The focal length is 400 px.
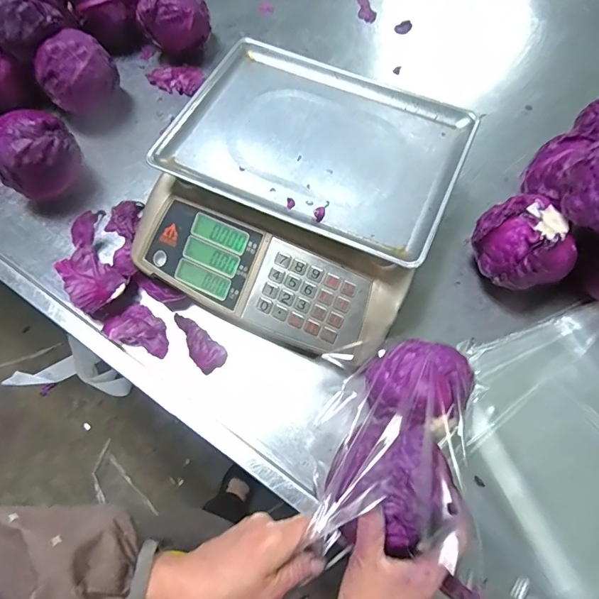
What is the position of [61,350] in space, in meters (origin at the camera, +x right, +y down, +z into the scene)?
(-0.771, 0.164, 1.309)

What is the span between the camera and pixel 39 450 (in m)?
1.22

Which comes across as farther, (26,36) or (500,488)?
(26,36)

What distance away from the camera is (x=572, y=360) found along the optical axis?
489 mm

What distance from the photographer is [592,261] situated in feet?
1.70

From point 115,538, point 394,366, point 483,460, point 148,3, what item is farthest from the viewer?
point 148,3

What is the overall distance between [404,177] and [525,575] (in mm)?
440

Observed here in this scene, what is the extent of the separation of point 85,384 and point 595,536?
1.29 metres

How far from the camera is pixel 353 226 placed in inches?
17.57

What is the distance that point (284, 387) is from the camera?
1.892ft

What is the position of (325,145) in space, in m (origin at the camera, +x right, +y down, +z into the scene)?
(0.032, -0.188, 0.493)

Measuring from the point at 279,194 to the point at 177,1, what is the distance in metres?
0.42

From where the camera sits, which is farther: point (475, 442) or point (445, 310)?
point (445, 310)

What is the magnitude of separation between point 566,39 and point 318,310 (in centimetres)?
68.8

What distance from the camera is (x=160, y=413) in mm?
1235

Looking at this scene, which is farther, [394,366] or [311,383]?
[311,383]

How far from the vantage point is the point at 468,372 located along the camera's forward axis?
411 mm

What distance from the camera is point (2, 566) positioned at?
24.8 centimetres

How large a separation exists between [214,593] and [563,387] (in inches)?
17.22

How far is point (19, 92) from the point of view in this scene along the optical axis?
2.045 feet

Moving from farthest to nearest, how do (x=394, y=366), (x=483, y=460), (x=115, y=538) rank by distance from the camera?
(x=483, y=460) > (x=394, y=366) > (x=115, y=538)

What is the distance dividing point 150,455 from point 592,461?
1.12 m

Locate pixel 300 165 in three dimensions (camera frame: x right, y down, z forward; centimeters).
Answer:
(0.1, -16.0, 48.4)
